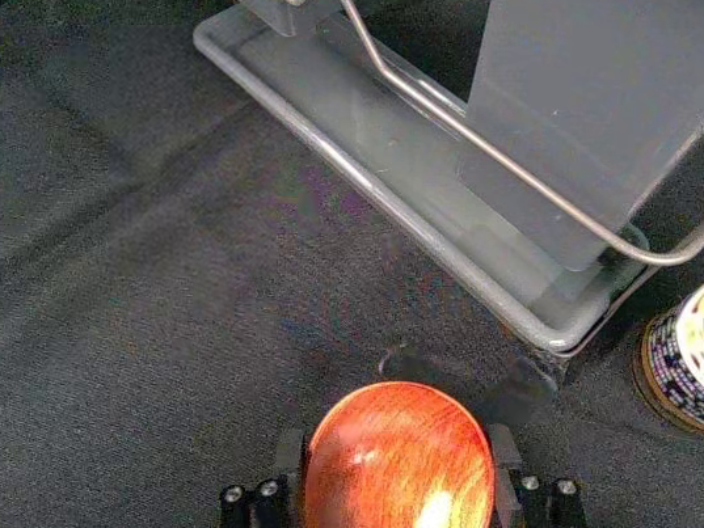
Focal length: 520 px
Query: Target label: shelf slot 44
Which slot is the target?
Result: Shelf slot 44
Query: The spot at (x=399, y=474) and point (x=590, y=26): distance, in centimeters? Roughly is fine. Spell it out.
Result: thirteen centimetres
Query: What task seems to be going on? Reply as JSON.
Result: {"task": "moving a round reddish-orange object with a gripper"}
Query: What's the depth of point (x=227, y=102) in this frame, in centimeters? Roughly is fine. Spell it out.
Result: twenty-six centimetres
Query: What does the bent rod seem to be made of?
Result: The bent rod seems to be made of metal.
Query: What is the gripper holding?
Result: A round, shiny reddish-orange object
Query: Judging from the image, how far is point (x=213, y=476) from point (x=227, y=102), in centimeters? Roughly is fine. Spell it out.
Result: eighteen centimetres
